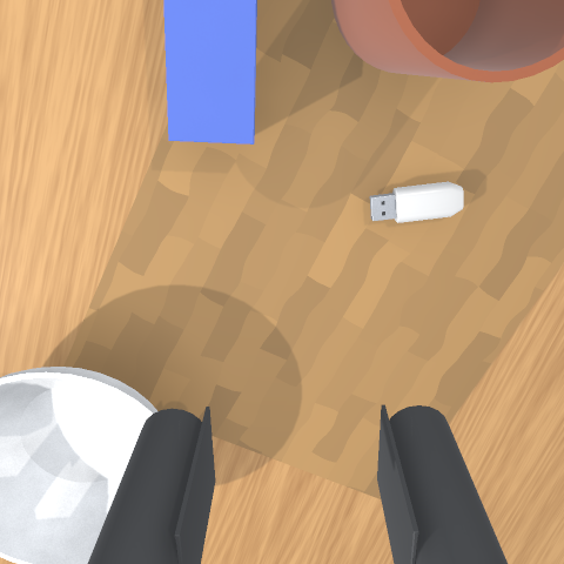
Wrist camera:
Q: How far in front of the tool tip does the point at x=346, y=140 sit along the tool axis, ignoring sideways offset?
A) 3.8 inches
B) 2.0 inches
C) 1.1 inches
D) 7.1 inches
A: D
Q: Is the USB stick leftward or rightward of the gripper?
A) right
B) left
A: A
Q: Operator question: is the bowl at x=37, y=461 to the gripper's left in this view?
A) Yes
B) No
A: A
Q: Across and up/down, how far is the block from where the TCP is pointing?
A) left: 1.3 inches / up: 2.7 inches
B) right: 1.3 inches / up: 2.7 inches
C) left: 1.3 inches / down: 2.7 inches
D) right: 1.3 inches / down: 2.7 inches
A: A
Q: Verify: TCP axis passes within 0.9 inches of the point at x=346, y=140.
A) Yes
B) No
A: B
